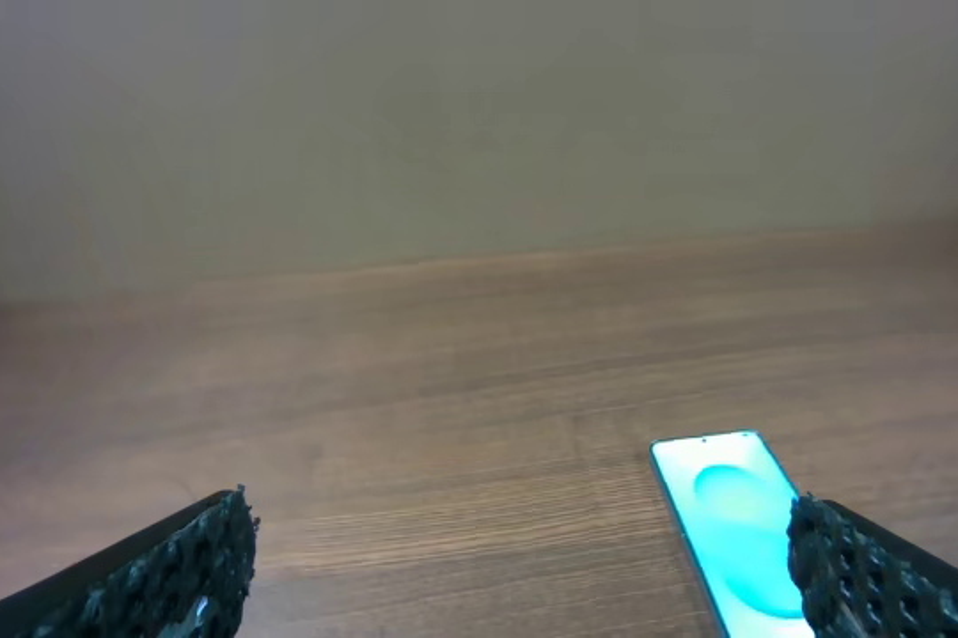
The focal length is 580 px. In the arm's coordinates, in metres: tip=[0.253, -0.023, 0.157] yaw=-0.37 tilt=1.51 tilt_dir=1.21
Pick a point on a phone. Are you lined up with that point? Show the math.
Phone: at (731, 493)
Going straight down, the gripper lands: below the picture
Error right in the picture: about 0.099 m
Error up in the picture: about 0.159 m
Picture right, in the arm's axes = (cos(yaw), sin(yaw)) = (cos(-0.37), sin(-0.37)) = (0.932, -0.362)
Picture up, in the arm's axes = (-sin(yaw), cos(yaw)) = (0.362, 0.932)
Move = error right * picture right + error up * picture up = 0.099 * (0.932, -0.362) + 0.159 * (0.362, 0.932) = (0.150, 0.112) m
Target = tip + move = (0.253, -0.023) + (0.150, 0.112) = (0.403, 0.089) m
Length of the move = sqrt(0.150^2 + 0.112^2) = 0.187 m
Lined up (within 0.02 m)? 0.187 >= 0.02, so no
